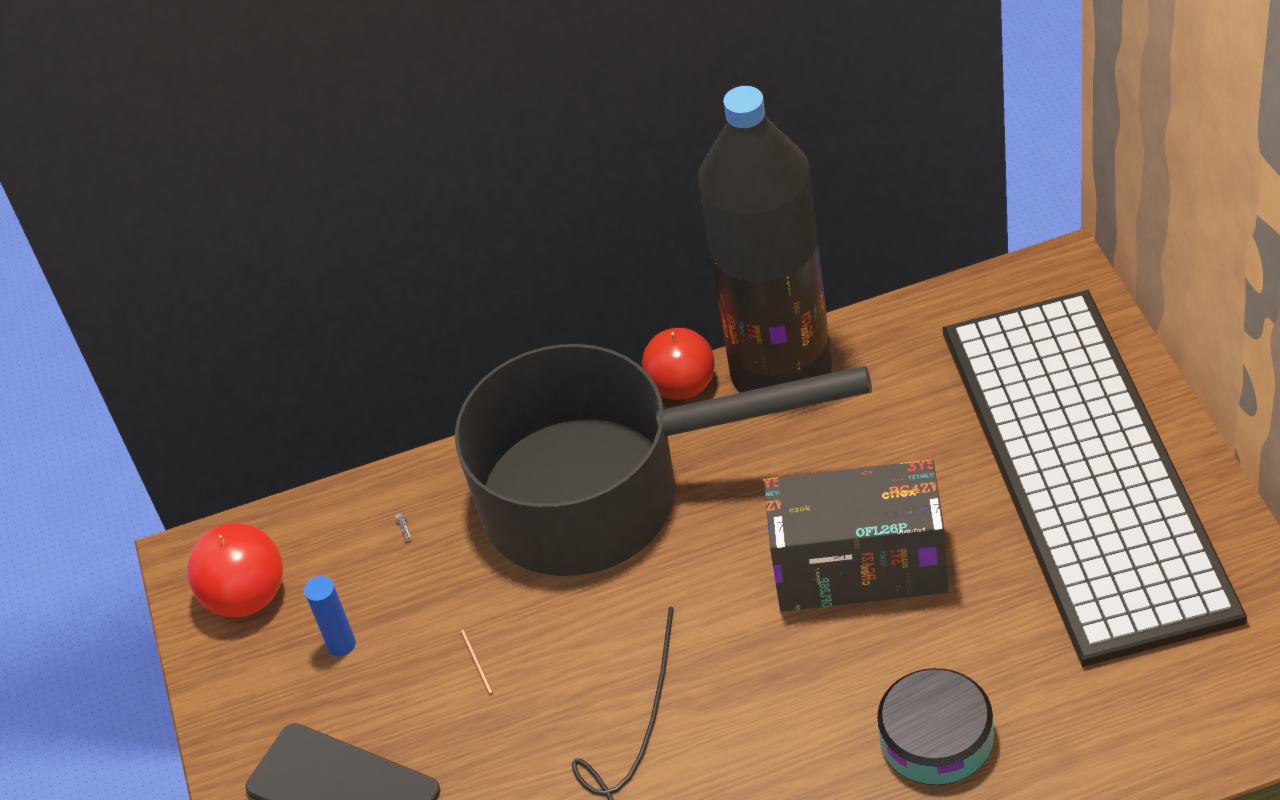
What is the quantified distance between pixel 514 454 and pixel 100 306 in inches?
16.37

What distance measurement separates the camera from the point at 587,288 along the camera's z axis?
2297 mm

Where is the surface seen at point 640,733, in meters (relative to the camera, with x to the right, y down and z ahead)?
(0.000, 0.255, 1.816)

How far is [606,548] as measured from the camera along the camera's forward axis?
6.243ft

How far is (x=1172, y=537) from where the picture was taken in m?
1.85

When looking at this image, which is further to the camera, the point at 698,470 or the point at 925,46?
the point at 925,46

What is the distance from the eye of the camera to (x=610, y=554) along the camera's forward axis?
1911mm

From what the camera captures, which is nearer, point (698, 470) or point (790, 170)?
point (790, 170)

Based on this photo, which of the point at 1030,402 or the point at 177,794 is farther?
the point at 177,794

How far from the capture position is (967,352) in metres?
2.00

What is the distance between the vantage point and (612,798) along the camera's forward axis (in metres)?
1.78

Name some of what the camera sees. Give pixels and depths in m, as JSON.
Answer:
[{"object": "box", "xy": [856, 535], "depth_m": 1.804}]

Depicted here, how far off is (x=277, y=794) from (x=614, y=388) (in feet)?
1.43

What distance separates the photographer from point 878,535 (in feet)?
5.91

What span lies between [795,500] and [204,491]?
2.444 ft

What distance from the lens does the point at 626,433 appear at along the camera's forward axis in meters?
2.01

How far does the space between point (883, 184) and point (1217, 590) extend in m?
0.65

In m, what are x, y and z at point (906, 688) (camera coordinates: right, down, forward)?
(0.199, 0.215, 1.768)
